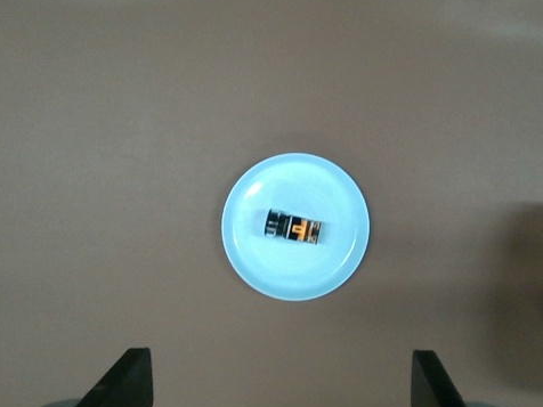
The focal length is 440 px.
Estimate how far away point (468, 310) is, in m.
0.589
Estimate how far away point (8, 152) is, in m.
0.559
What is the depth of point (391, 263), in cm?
58.4
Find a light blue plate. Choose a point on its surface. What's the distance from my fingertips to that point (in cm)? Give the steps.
Where the fingertips would meet: at (281, 374), depth ≈ 16.4 cm
Light blue plate: at (299, 185), depth ≈ 57.1 cm
Ahead = object depth - fingertip depth = 57.1 - 16.4 = 40.7 cm
Right of the fingertips ≈ -0.2 cm
Down from the fingertips ≈ -9.1 cm
Straight-line distance = sqrt(ahead^2 + right^2 + down^2) = sqrt(40.7^2 + (-0.2)^2 + (-9.1)^2) = 41.7 cm
